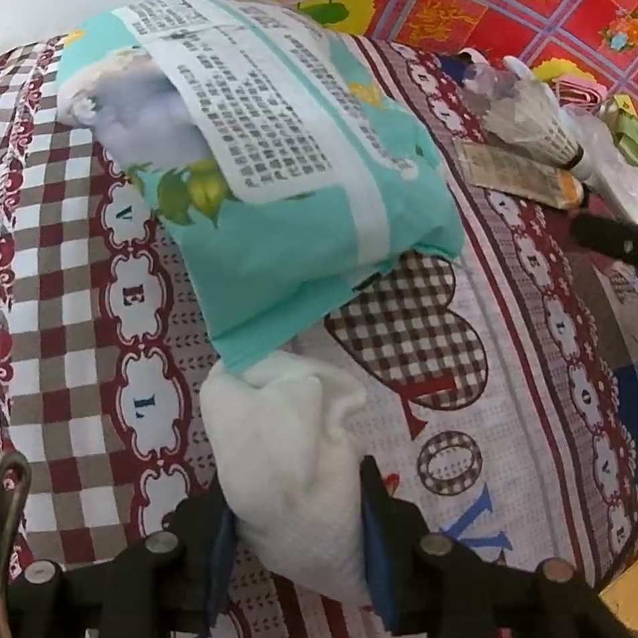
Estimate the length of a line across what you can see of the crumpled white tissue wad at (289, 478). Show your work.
True span ≈ 3.4 cm
Opposite edges: (218, 481), (359, 477)
Span in the image = sqrt((359 - 218)^2 + (481 - 477)^2) = 141 px
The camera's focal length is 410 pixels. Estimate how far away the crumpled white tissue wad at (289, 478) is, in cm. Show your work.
Distance = focal length * true span / span in the image = 410 * 3.4 / 141 = 9.9 cm
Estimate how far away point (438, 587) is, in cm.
6.3
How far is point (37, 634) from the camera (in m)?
0.047
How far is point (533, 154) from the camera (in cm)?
20.6
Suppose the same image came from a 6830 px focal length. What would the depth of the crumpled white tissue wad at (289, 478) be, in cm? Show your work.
Distance = focal length * true span / span in the image = 6830 * 3.4 / 141 = 164.7 cm
